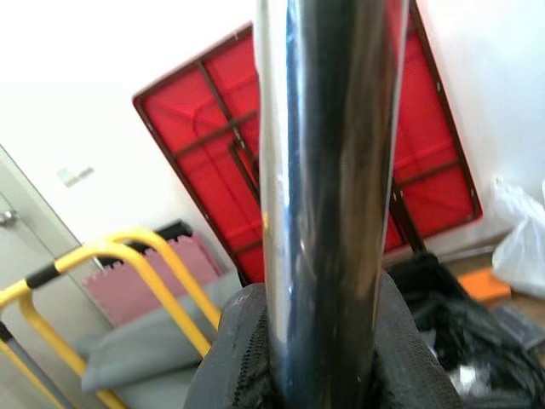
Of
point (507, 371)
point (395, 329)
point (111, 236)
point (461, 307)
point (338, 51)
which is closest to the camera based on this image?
point (338, 51)

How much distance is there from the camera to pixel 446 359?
774mm

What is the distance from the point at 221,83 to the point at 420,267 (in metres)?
0.76

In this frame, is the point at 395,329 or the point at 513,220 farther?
the point at 513,220

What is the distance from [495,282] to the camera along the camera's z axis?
105.2 centimetres

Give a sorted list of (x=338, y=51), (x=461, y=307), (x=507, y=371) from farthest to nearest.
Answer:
(x=461, y=307) > (x=507, y=371) > (x=338, y=51)

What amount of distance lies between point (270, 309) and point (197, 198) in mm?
1142

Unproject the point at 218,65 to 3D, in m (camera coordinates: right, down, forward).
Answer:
(-0.159, -0.395, 1.015)

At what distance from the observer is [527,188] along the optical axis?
41.89 inches

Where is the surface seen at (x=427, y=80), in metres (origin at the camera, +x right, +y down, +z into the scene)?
(0.430, -0.332, 0.961)

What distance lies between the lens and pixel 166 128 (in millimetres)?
1107

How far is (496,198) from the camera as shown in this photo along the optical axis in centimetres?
104.9

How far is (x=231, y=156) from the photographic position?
44.06 inches

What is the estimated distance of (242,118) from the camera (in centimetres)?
106.4

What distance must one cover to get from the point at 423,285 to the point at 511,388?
294 mm

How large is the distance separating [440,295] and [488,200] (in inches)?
17.41

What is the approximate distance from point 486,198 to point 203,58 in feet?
3.23

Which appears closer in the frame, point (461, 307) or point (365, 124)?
point (365, 124)

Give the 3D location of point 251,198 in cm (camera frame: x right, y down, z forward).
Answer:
(-7.1, -0.3, 117.2)

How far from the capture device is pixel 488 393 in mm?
648

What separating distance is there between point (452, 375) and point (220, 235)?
788 millimetres

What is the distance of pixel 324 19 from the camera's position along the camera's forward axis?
4.7 centimetres

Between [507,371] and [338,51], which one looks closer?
[338,51]
